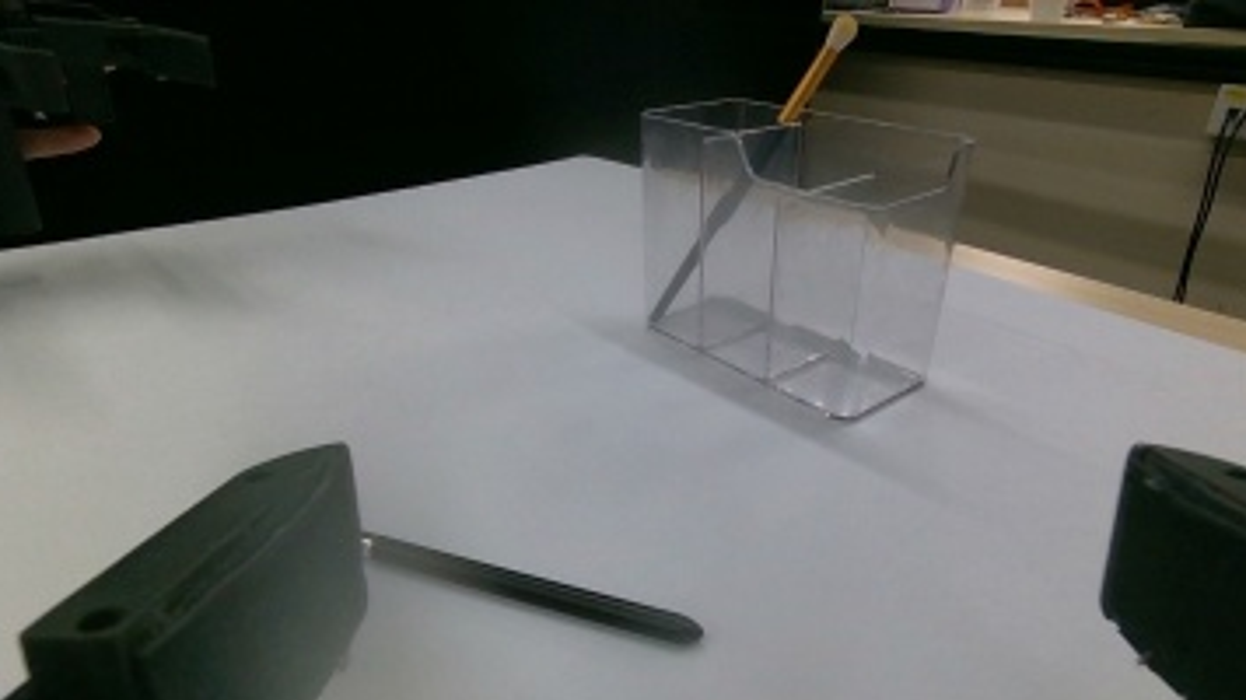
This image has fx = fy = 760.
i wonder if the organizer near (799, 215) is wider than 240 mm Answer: No.
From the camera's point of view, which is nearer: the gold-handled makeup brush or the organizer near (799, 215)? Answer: The organizer, I think.
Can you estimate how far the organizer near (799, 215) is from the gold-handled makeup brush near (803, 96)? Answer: Around 83 mm, point to point.
